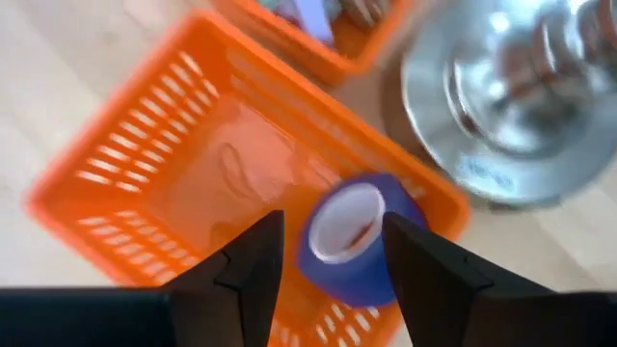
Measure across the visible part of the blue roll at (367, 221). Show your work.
Actual size ≈ 5.8 cm
Opposite edges: (334, 296), (388, 175)
Size in pixels = √((388 - 334)² + (296 - 175)²) = 133 px
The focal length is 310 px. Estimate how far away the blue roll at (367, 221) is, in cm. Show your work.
Depth = focal length · actual size / size in pixels = 310 · 5.8 / 133 = 13.5 cm
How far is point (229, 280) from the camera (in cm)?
6.1
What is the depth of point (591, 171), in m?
0.165
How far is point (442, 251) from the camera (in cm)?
7.5
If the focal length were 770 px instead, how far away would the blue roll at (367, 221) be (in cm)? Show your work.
Depth = focal length · actual size / size in pixels = 770 · 5.8 / 133 = 33.6 cm
